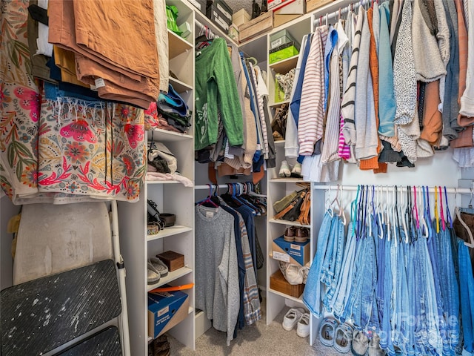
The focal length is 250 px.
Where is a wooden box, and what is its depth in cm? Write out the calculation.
Location: (285, 285)
Edges: (269, 277), (301, 294)
Size in the image = √((301 - 269)² + (294 - 277)²) = 36 px
Physical size ≈ 20.9 cm
Distance = focal length · physical size / size in the image = 250 · 20.9 / 36 = 145.1 cm
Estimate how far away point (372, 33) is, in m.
1.101
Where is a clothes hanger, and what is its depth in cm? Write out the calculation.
Location: (436, 210)
Edges: (435, 185), (438, 233)
Size in the image = √((438 - 435)² + (233 - 185)²) = 48 px
Physical size ≈ 20.5 cm
Distance = focal length · physical size / size in the image = 250 · 20.5 / 48 = 106.8 cm
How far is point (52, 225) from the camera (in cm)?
86.4
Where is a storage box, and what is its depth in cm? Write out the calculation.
Location: (166, 311)
Edges: (148, 335), (182, 292)
Size in the image = √((182 - 148)² + (335 - 292)²) = 55 px
Physical size ≈ 24.8 cm
Distance = focal length · physical size / size in the image = 250 · 24.8 / 55 = 112.7 cm
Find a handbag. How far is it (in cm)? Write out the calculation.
Location: (305, 211)
Edges: (303, 224), (308, 192)
Size in the image = √((308 - 303)² + (224 - 192)²) = 32 px
Physical size ≈ 18.1 cm
Distance = focal length · physical size / size in the image = 250 · 18.1 / 32 = 141.4 cm
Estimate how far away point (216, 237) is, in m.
1.314
